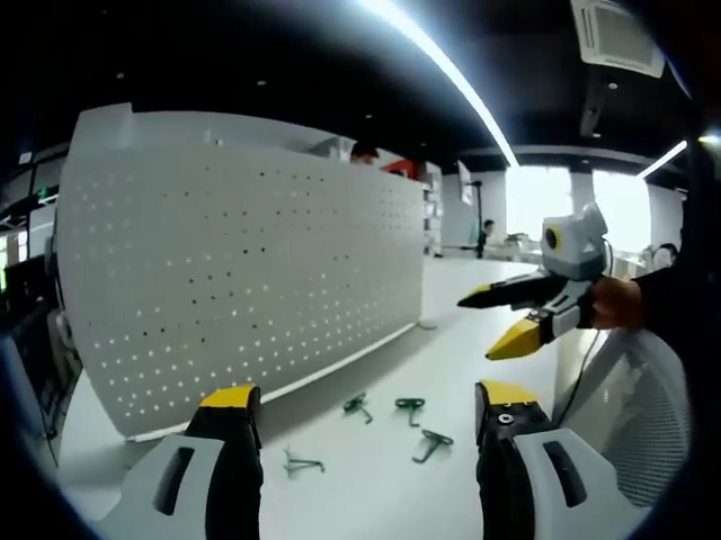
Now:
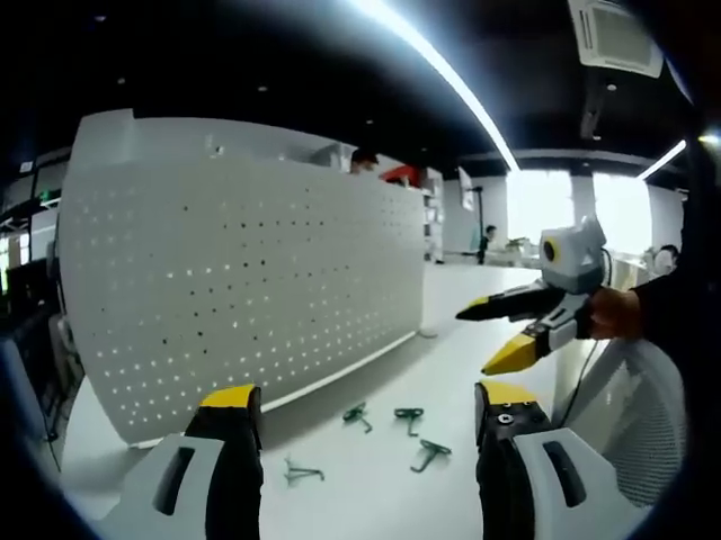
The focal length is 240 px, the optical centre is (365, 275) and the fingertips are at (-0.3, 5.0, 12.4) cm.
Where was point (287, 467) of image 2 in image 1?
[287, 458]
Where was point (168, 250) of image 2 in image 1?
[166, 237]
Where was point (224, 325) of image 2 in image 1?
[223, 313]
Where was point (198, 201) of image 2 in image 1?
[197, 189]
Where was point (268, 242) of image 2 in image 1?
[268, 230]
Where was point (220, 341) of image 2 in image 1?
[218, 329]
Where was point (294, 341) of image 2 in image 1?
[294, 330]
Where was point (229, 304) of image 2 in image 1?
[228, 291]
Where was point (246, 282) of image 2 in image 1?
[245, 270]
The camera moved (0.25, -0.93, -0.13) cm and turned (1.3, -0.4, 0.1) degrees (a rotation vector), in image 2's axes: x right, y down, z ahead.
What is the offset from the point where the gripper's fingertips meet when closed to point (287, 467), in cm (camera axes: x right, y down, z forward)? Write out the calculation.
Match in image 1: (287, 458)
Lens distortion: too large to triangulate
Depth ≈ 21.0 cm
Right of the camera ≈ -9.4 cm
Down from the camera ≈ 23.2 cm
From the fingertips = (right, down, depth) - fingertips = (-9.4, 23.2, 21.0) - (-0.3, 5.0, 12.4) = (-9.1, 18.2, 8.6) cm
Between the fingers? no
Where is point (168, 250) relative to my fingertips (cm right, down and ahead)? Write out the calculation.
Match in image 1: (166, 237)
Lens distortion: too large to triangulate
Depth ≈ 20.8 cm
Right of the camera ≈ -22.8 cm
Down from the camera ≈ -2.9 cm
From the fingertips = (right, down, depth) - fingertips = (-22.8, -2.9, 20.8) - (-0.3, 5.0, 12.4) = (-22.5, -7.9, 8.4) cm
Between the fingers? no
